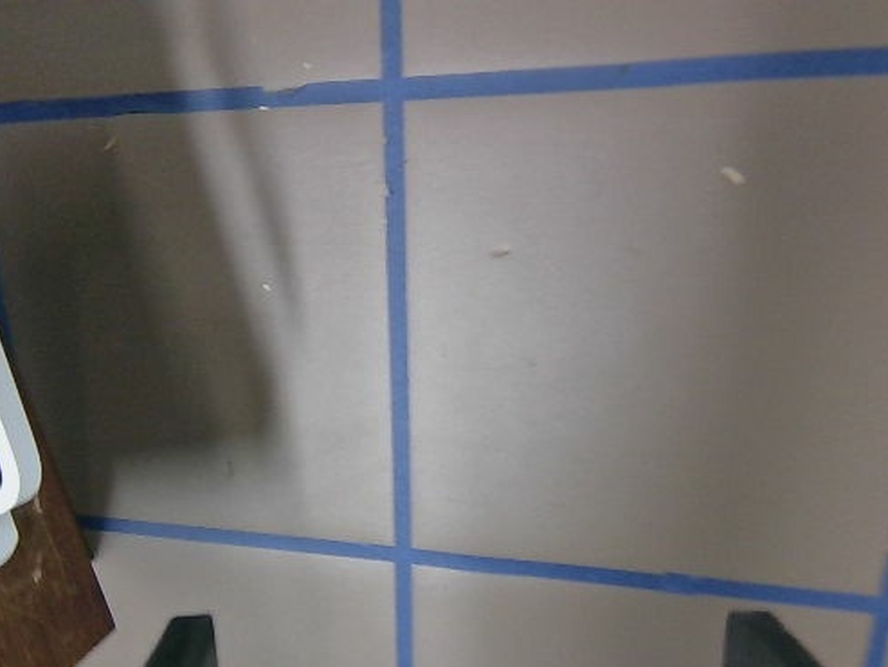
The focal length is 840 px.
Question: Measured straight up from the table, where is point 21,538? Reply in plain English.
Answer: Its height is 14.4 cm.

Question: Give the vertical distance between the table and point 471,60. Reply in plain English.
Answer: It's 0.0 cm up.

